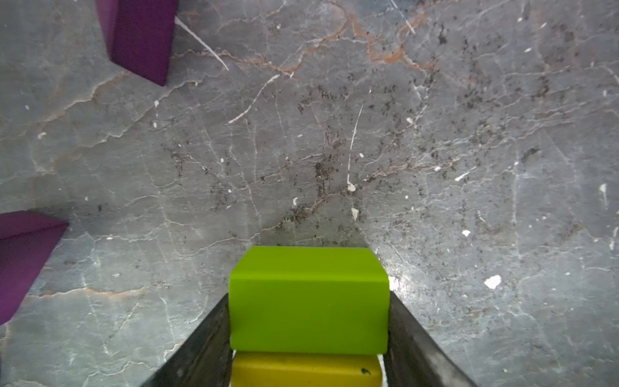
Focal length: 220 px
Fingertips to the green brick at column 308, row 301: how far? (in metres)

It measures 0.020 m.

